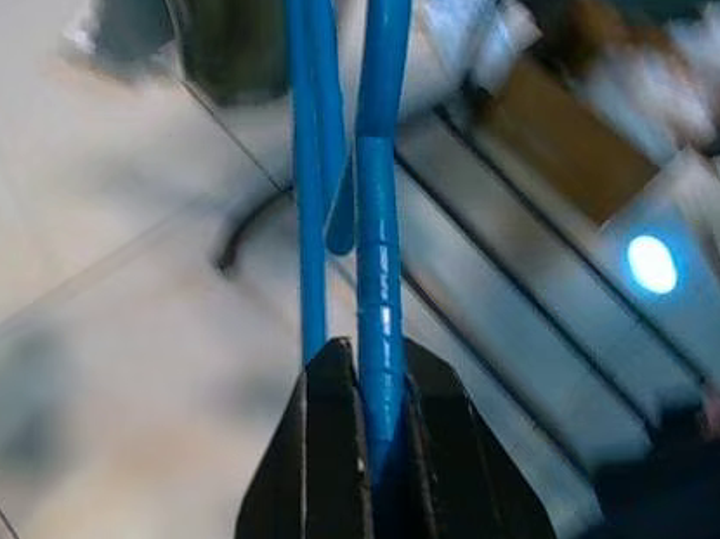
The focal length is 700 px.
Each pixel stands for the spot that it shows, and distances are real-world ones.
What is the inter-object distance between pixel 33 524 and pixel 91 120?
583 mm

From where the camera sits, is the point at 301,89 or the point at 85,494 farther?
the point at 85,494

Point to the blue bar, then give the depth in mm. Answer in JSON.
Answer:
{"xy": [377, 172], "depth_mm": 89}

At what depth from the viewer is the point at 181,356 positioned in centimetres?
89.9

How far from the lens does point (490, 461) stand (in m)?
0.077

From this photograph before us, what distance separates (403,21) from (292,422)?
49mm

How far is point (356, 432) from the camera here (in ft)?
0.249

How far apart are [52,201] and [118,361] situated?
0.263 m

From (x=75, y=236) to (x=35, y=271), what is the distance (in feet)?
0.235

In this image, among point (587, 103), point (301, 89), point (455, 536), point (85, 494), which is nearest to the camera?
point (455, 536)

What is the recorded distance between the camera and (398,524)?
74mm

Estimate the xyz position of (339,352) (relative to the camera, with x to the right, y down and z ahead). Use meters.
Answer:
(-0.003, 0.011, 0.089)

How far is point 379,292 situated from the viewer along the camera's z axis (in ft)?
0.278

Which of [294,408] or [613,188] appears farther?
[613,188]

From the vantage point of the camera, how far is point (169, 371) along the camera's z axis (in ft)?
2.910

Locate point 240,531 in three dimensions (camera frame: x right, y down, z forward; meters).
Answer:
(-0.012, 0.026, 0.069)

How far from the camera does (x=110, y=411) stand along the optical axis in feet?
2.790

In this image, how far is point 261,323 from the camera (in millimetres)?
938
